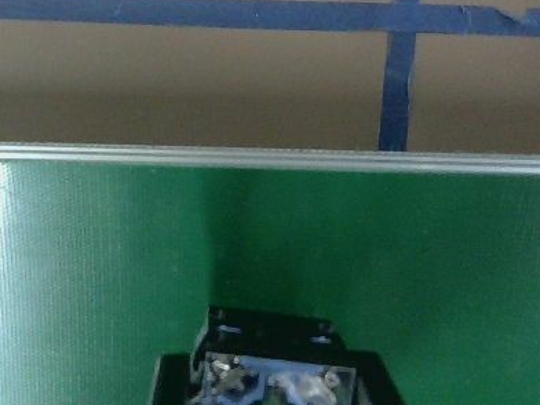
* **farther target (pixel (497, 165), pixel (390, 400)):** pixel (497, 165)
* **farther target (pixel (121, 64), pixel (470, 299)):** pixel (121, 64)
* **farther target (pixel (300, 402), pixel (68, 374)):** pixel (68, 374)
* **pixel (537, 391) camera range (centimetres):** 17.8
* **real distance pixel (121, 64) to pixel (497, 165) (centimetres):** 12.9
* **straight-line distance pixel (470, 299) to pixel (390, 400) (centimetres):** 4.7
